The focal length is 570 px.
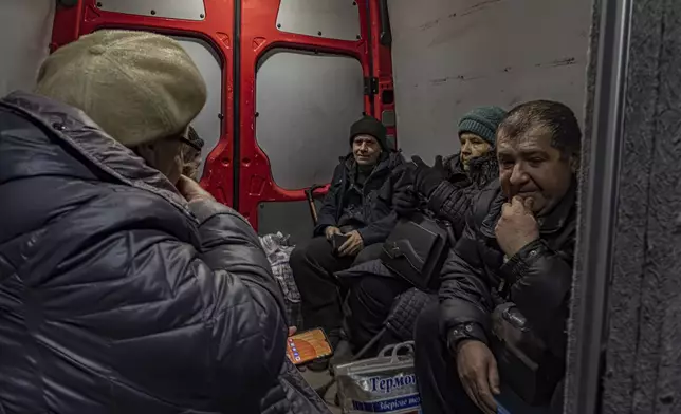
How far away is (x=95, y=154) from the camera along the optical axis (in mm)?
820

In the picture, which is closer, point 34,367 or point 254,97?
point 34,367

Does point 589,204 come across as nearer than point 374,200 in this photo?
Yes

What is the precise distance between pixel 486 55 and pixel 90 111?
2.46 meters

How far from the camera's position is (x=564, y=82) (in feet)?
7.97

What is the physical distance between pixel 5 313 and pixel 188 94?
1.47ft

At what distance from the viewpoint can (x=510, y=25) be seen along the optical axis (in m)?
2.79

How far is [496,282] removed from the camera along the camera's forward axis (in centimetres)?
182

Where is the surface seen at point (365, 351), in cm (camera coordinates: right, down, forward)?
(12, 67, 267)

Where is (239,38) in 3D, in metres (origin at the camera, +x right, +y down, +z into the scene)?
(-0.63, -1.06, 3.59)

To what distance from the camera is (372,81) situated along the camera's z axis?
398cm

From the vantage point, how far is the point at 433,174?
2.74 m

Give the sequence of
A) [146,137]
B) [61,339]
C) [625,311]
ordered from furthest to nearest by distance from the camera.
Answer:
1. [146,137]
2. [61,339]
3. [625,311]

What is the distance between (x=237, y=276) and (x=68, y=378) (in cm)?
29

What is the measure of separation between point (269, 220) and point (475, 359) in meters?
2.33

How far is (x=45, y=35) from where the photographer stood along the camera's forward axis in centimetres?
302

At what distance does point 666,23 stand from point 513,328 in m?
1.21

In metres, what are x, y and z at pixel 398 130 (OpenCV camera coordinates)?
(0.40, -0.54, 4.01)

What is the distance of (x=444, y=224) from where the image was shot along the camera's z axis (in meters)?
2.58

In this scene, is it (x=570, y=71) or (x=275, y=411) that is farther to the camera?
(x=570, y=71)

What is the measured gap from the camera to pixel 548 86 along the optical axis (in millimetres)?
2523

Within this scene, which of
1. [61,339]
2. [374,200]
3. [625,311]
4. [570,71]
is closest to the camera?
[625,311]

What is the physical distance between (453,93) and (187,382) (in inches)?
109
